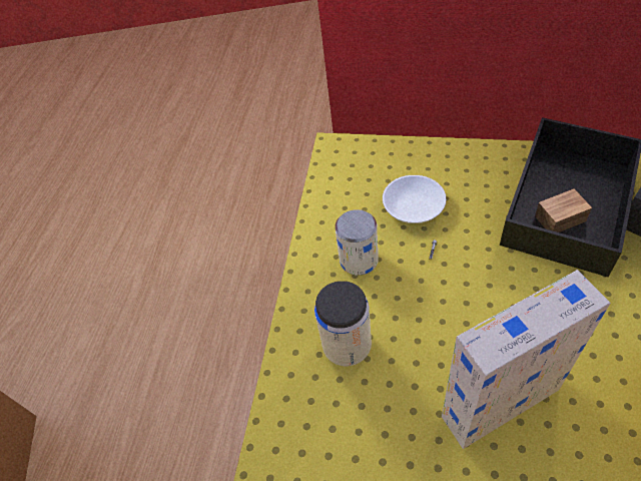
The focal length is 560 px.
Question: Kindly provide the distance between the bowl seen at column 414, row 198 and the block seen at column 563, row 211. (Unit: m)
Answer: That's roughly 0.29 meters.

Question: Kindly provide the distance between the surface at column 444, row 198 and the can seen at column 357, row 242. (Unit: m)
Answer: That's roughly 0.25 meters.

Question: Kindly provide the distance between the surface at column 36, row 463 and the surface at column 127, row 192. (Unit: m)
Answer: That's roughly 1.08 meters.

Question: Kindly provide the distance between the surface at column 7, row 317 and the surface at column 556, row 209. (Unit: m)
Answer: That's roughly 1.89 meters.

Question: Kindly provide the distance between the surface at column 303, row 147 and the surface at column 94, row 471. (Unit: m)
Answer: That's roughly 1.44 meters.

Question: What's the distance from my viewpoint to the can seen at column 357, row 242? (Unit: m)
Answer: It's 0.96 meters away.

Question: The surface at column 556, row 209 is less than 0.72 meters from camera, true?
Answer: no

